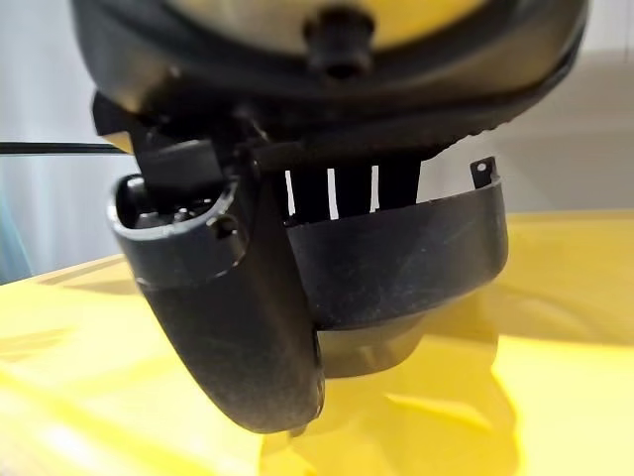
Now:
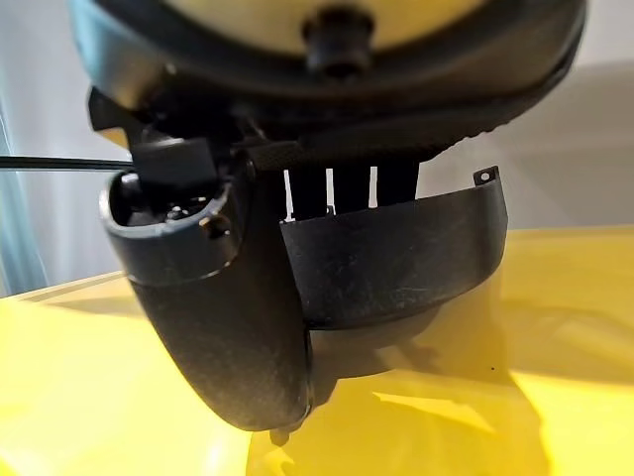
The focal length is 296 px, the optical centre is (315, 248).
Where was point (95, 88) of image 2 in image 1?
on the gripper
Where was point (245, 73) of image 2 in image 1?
on the gripper
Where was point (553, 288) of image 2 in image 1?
hidden
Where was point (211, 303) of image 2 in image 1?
on the gripper
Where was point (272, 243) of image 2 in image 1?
on the gripper
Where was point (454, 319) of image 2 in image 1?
hidden
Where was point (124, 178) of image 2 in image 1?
on the gripper
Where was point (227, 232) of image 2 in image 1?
on the gripper
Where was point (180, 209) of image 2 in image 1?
on the gripper
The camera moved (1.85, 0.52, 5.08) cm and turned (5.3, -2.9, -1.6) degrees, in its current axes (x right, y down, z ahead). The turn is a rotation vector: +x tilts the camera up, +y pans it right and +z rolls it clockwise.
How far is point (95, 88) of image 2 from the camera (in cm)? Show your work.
Match in image 1: it moves with the camera, so can't triangulate
Depth: about 5.8 cm
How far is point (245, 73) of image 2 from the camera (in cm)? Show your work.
Match in image 1: it moves with the camera, so can't triangulate
Depth: about 4.8 cm
